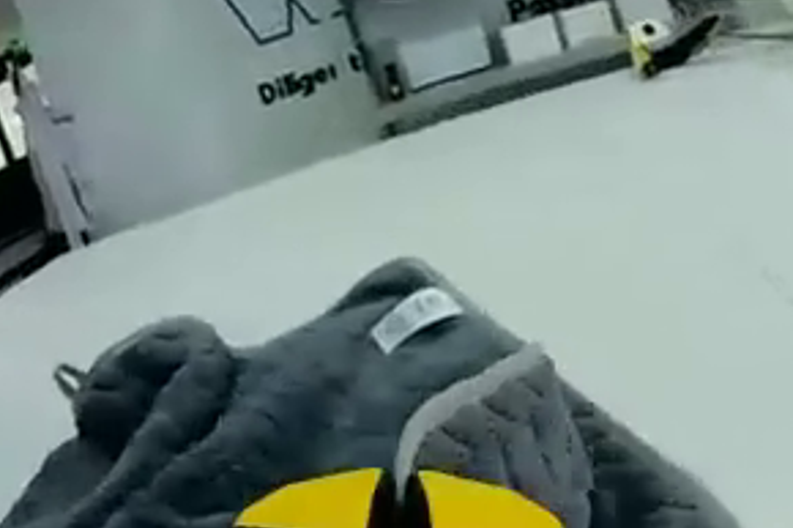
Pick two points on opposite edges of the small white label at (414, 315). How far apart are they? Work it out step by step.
Actual span ≈ 5.0 cm
Endpoints: (372, 339), (449, 296)
Span in pixels = √((449 − 372)² + (339 − 296)²) = 88 px
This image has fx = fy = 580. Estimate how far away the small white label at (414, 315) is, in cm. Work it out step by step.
Distance from the camera = focal length × actual span ÷ span in pixels = 580 × 5.0 ÷ 88 = 33.0 cm
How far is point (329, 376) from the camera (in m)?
0.29
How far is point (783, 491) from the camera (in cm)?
14.4
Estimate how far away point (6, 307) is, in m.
0.92
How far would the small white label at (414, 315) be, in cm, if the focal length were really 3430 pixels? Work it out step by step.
Distance from the camera = focal length × actual span ÷ span in pixels = 3430 × 5.0 ÷ 88 = 194.9 cm
